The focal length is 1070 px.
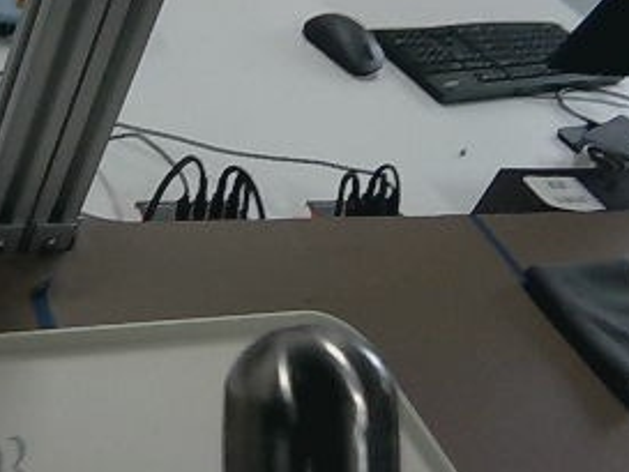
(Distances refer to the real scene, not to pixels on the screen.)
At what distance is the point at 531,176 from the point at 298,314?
46.3 cm

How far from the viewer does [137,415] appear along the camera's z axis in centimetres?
56.9

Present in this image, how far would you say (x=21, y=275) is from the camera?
606 millimetres

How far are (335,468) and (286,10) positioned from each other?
123.1cm

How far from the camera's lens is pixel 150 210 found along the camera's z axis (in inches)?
32.70

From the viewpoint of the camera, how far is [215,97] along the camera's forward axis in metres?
1.068

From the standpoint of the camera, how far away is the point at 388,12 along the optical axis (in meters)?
1.437

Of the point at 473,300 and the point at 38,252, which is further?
the point at 473,300

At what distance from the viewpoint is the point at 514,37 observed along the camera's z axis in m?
1.521

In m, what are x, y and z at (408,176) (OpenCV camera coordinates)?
(0.097, -0.062, 1.110)

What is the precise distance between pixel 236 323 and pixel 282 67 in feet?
1.918

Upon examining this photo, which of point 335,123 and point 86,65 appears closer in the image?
point 86,65

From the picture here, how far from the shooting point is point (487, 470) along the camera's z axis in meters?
0.660

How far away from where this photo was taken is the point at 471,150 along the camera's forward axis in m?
1.221

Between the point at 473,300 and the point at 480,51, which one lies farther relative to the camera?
the point at 480,51

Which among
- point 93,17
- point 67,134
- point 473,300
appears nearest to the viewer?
point 93,17

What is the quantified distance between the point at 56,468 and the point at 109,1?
229mm

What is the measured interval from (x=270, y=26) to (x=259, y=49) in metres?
0.075

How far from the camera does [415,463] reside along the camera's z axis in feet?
2.083

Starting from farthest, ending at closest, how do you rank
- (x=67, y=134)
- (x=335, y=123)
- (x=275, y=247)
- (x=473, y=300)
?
1. (x=335, y=123)
2. (x=473, y=300)
3. (x=275, y=247)
4. (x=67, y=134)

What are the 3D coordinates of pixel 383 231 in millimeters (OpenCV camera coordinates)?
(51, -4, 808)

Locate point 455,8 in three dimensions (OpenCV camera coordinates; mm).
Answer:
(205, -332, 1554)

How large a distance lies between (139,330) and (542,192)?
0.556m
